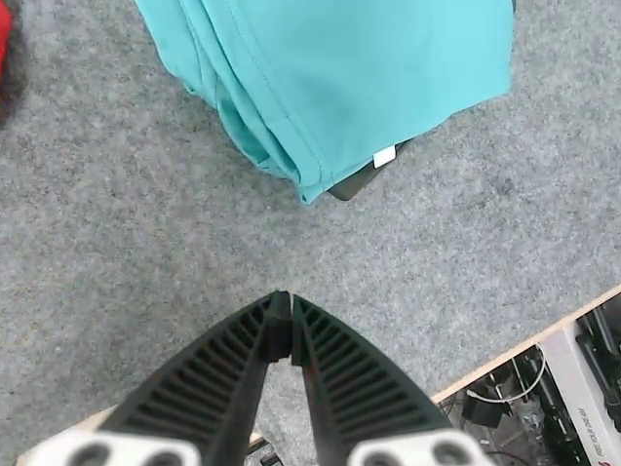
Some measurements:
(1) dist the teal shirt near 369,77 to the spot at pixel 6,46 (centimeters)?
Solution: 18.9 cm
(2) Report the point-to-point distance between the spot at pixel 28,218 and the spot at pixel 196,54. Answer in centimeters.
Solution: 12.4 cm
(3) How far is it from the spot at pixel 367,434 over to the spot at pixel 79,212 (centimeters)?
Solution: 21.4 cm
